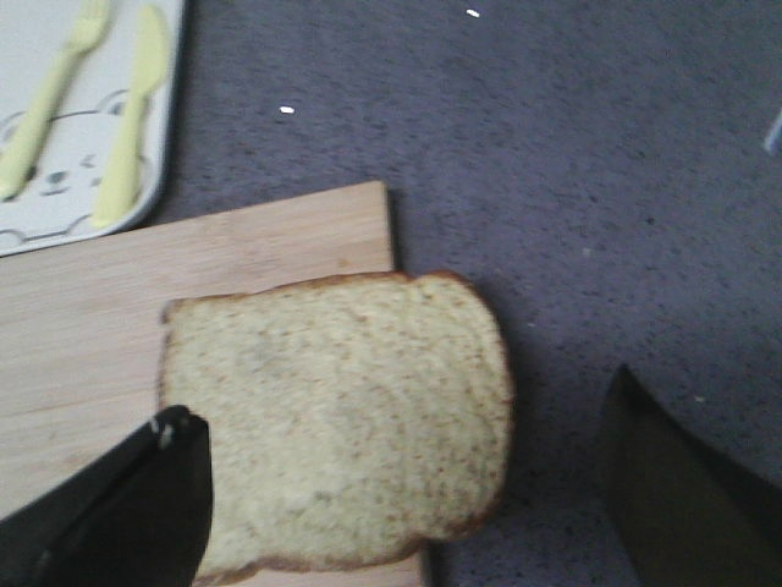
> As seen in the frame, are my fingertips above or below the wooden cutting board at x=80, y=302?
Below
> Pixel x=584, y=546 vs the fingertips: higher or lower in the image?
Lower
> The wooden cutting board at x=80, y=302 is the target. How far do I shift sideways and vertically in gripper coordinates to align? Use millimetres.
Left by 155mm and down by 44mm
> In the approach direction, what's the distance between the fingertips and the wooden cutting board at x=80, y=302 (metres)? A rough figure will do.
0.18m
